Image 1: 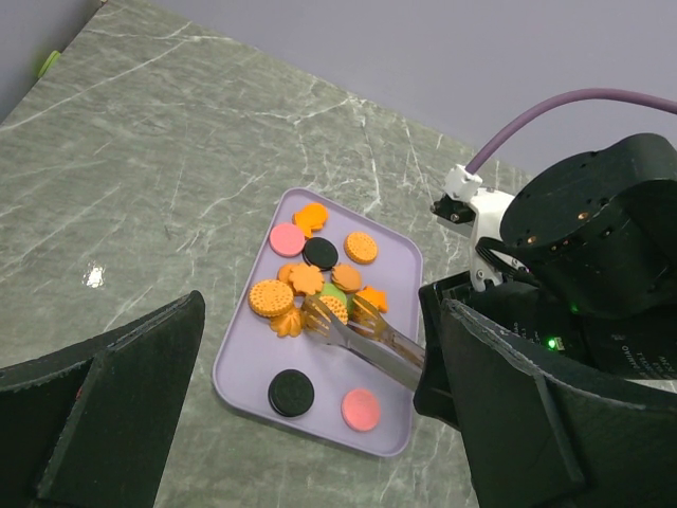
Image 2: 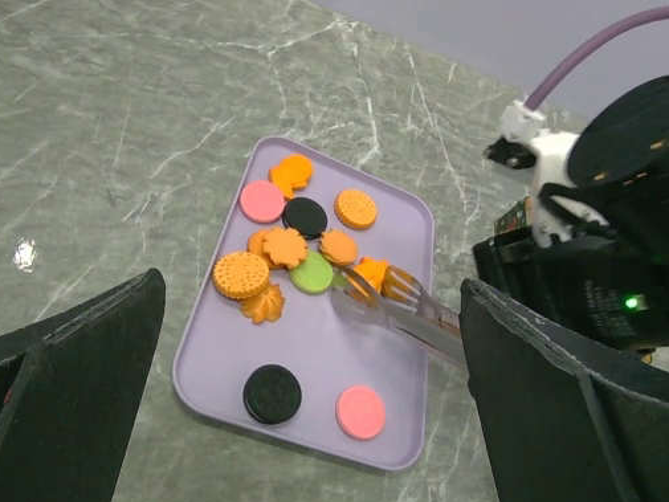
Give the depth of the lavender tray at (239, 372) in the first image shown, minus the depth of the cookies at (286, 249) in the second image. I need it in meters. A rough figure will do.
-0.07 m
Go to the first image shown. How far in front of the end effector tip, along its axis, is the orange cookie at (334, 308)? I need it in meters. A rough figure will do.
0.18 m
